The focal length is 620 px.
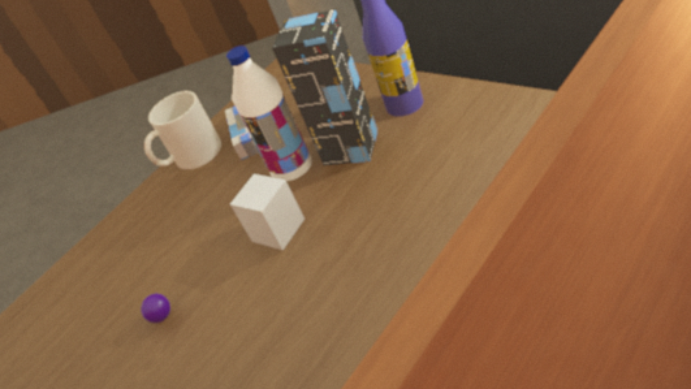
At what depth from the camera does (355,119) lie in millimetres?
871

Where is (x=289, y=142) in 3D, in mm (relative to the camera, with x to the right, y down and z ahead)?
(-83, -77, 905)

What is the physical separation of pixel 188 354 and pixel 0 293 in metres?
2.15

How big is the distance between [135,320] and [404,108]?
1.651 feet

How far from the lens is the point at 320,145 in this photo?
0.92 metres

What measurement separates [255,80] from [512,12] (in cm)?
56.7

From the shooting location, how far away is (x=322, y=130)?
0.89 m

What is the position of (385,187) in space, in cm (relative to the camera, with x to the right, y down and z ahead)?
(5.5, -1.0, 87.3)

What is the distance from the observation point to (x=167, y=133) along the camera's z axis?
993 millimetres

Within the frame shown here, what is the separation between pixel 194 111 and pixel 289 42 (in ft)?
0.90

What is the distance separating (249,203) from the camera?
31.96 inches

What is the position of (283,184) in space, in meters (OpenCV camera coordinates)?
(-0.084, -0.014, 0.822)

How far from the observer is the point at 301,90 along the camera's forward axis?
2.774 feet

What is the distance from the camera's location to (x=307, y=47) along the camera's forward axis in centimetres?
79.2

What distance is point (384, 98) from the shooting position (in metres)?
0.97

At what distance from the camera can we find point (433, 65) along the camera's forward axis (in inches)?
54.52
